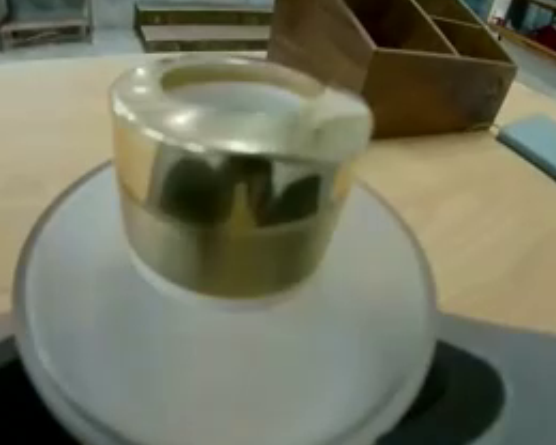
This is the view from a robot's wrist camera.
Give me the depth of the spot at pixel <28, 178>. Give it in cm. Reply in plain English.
Around 14.6 centimeters.
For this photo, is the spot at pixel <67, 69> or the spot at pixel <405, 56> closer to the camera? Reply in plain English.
The spot at pixel <405, 56>.
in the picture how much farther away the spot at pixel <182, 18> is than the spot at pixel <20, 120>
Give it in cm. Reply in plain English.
138.7 centimeters.
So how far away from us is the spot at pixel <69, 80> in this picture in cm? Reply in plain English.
The camera is 22.5 centimeters from the spot at pixel <69, 80>.
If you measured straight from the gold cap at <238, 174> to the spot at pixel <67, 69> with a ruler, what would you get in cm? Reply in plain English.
My estimate is 28.3 centimeters.
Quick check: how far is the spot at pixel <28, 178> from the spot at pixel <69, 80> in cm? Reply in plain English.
Best guess: 13.6 centimeters.
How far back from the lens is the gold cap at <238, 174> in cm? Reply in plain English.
About 6.9 centimeters from the camera.
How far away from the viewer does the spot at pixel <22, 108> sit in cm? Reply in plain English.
Close to 18.5 centimeters.
